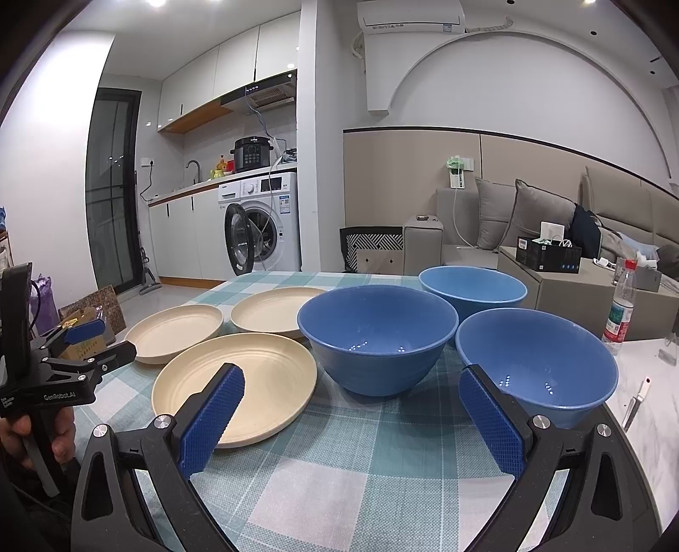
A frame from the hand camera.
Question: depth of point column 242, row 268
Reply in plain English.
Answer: Point column 242, row 268 lies at roughly 5 ft from the camera.

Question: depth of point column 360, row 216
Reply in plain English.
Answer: Point column 360, row 216 lies at roughly 6 ft from the camera.

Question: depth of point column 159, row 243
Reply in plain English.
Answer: Point column 159, row 243 lies at roughly 7 ft from the camera.

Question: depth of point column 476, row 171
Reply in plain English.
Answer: Point column 476, row 171 lies at roughly 5 ft from the camera.

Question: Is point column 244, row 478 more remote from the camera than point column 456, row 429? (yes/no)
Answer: no

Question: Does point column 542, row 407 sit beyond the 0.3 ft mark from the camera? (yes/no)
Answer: yes

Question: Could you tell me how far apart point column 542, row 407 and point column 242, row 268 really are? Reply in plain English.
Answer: Point column 242, row 268 lies at a distance from point column 542, row 407 of about 5 ft.

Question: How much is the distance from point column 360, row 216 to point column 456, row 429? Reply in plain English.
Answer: Point column 456, row 429 lies at a distance from point column 360, row 216 of about 6 ft.

